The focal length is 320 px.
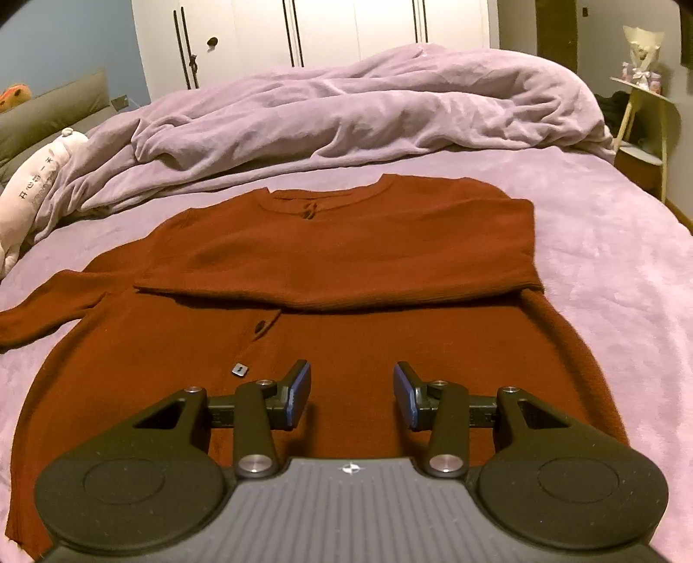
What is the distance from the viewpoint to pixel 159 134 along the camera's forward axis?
0.587 m

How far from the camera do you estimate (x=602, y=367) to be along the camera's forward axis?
6.75 inches

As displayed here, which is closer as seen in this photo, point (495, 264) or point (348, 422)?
point (348, 422)

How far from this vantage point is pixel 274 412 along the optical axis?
8.8 centimetres

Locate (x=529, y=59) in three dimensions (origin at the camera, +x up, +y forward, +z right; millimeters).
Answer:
(525, 501, 403)

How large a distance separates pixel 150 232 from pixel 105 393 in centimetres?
34.1

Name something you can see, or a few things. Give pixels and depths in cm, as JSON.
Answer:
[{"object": "bed", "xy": [615, 277], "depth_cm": 23.5}]

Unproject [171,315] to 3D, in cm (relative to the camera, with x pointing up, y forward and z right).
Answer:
(-2.1, 25.7, -16.0)

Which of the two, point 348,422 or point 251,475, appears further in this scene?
point 348,422

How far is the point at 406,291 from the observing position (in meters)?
0.243

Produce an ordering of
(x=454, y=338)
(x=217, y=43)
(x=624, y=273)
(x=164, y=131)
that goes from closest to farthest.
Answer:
(x=454, y=338)
(x=624, y=273)
(x=164, y=131)
(x=217, y=43)

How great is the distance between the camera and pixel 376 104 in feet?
1.661

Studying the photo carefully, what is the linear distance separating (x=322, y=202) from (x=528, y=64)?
580 millimetres

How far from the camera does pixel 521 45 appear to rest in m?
2.517

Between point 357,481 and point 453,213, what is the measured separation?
1.003ft

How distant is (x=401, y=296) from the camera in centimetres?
24.0

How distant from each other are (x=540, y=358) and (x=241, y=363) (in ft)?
0.658

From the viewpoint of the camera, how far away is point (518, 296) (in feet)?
0.748
